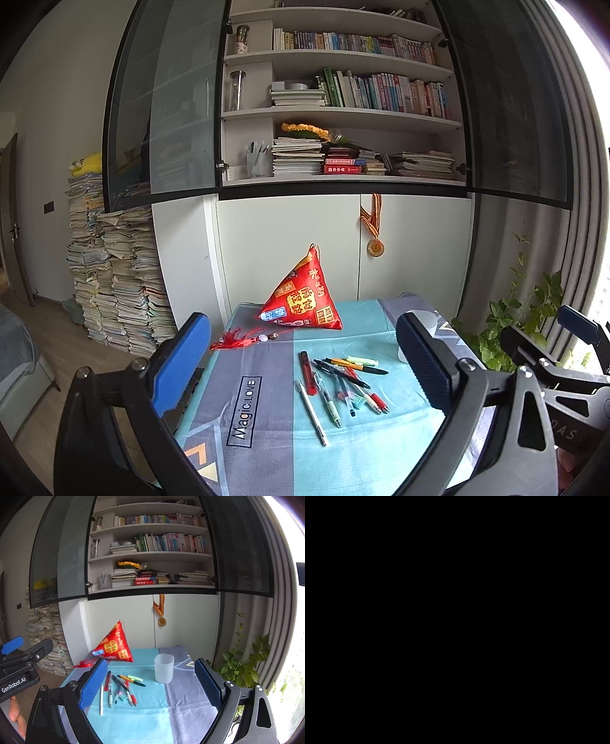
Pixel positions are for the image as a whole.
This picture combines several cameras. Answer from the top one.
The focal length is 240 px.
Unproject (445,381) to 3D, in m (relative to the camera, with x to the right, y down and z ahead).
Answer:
(0.049, 0.047, 0.062)

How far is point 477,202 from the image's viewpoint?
818 mm

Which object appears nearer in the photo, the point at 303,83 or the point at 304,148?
the point at 304,148

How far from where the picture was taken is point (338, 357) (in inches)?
17.54

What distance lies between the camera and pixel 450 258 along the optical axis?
87.0cm

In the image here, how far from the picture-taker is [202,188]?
0.692 meters

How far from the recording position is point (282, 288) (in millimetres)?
528

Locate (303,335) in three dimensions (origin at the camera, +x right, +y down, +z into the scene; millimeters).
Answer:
(-6, 205, 529)

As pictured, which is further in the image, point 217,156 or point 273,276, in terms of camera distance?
point 273,276

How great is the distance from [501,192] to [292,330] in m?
0.850

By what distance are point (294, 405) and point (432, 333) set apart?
28.2 centimetres

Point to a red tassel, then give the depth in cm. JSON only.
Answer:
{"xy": [236, 339], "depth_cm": 50.6}

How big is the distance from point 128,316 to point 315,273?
1.088 m

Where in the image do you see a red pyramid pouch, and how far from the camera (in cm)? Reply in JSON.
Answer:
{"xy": [305, 301], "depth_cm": 51.6}

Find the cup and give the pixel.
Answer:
[399,354]

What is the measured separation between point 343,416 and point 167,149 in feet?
2.884

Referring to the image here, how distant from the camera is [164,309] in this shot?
93.5 centimetres

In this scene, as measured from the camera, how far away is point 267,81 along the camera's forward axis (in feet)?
2.432

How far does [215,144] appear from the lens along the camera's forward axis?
2.404ft

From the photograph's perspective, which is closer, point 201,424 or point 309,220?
point 201,424
